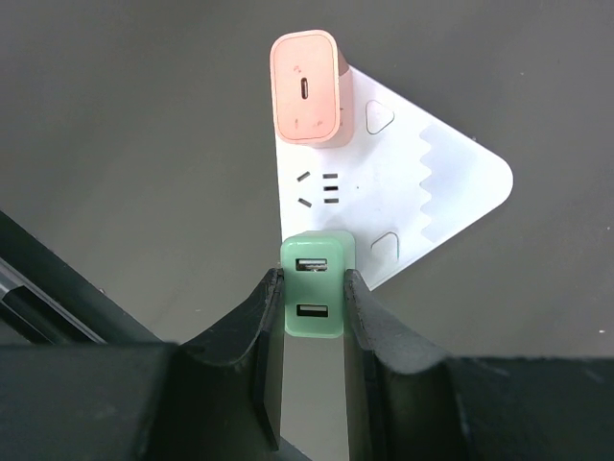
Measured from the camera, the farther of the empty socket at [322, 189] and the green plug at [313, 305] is the empty socket.
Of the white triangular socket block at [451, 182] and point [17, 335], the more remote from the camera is point [17, 335].
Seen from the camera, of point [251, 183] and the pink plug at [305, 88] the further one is point [251, 183].
